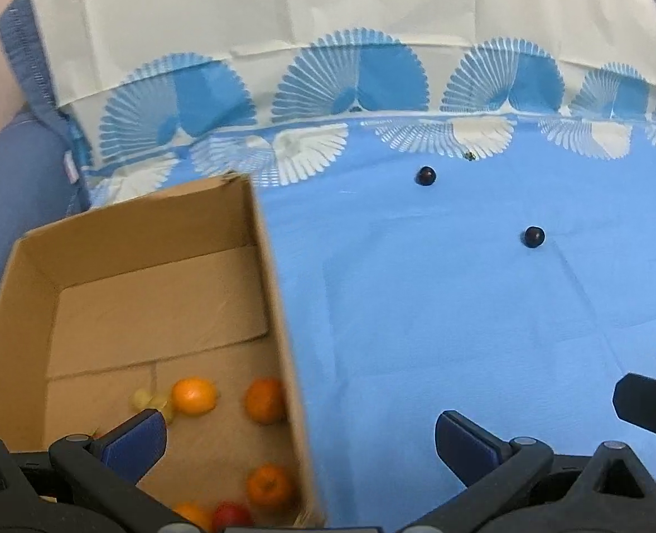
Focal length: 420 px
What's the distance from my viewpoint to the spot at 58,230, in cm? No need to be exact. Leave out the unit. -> 40
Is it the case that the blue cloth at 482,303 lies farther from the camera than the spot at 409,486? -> Yep
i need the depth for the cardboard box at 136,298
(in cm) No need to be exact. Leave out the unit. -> 44
